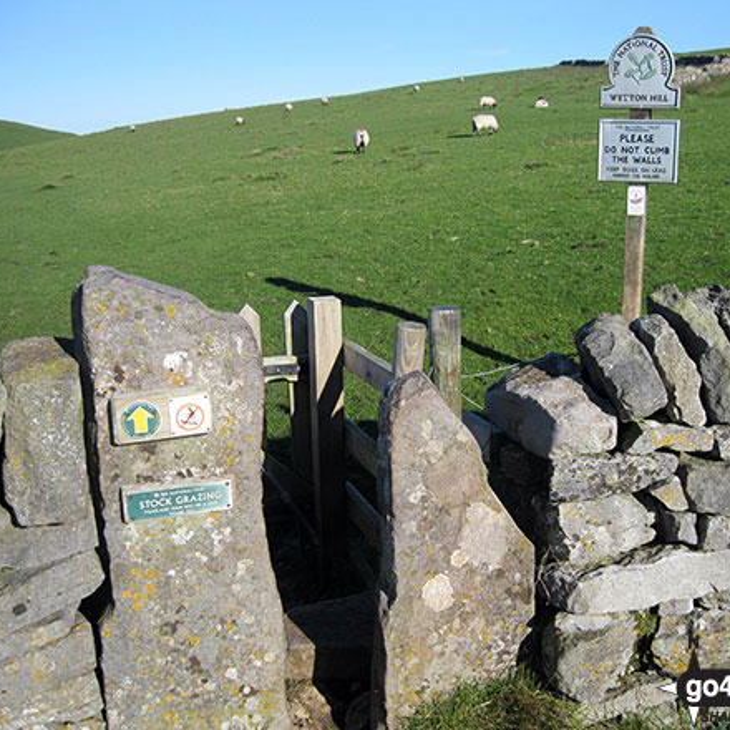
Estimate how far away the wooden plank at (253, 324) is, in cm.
585.5
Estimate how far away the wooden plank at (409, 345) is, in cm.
458.2
